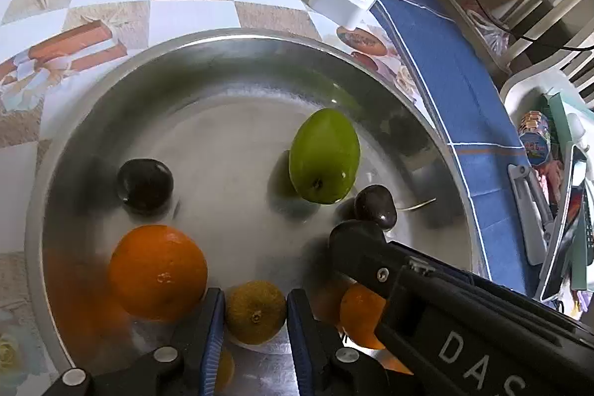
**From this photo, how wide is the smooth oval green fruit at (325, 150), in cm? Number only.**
3

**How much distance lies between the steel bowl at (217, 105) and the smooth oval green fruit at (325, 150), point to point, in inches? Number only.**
3

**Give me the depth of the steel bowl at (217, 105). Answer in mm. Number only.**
168

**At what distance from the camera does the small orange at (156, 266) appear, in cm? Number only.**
11

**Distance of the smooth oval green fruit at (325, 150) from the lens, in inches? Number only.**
6

